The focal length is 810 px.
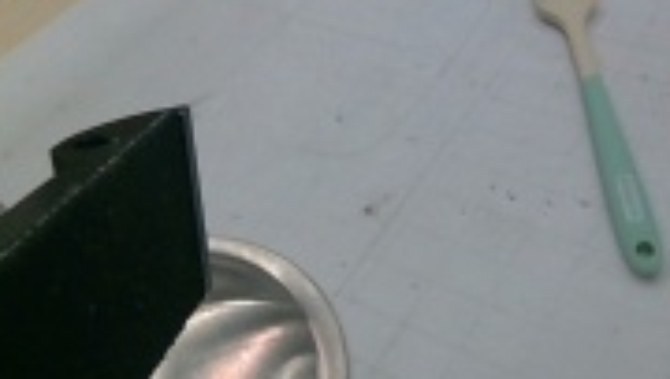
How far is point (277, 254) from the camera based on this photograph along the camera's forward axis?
1.109ft

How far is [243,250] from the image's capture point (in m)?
0.343

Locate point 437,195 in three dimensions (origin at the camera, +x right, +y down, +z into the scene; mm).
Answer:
(43, 2, 341)

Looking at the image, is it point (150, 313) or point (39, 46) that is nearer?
point (150, 313)

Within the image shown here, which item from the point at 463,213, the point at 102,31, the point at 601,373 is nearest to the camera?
the point at 601,373

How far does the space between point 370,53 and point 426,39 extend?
29 mm

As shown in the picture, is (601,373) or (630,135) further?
(630,135)

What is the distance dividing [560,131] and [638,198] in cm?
5.4

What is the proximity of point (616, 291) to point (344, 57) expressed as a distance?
0.188 metres

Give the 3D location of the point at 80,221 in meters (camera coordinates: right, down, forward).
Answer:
(-0.022, 0.003, 0.080)

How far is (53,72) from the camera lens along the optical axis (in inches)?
17.90

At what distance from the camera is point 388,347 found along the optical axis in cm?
30.1

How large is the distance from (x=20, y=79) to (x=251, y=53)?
0.120 metres

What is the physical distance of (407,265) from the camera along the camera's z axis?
12.67 inches

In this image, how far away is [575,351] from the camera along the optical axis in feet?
0.919

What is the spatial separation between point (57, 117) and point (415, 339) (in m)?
0.226

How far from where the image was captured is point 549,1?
0.395 m

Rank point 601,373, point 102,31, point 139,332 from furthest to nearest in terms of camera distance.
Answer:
point 102,31 → point 601,373 → point 139,332

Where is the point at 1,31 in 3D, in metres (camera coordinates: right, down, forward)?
(-0.188, -0.093, 0.509)

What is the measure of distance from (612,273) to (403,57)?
0.160m

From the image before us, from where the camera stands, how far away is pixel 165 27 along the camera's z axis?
1.513 feet

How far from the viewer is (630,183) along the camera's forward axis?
0.311m

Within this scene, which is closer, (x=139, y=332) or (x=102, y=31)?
(x=139, y=332)
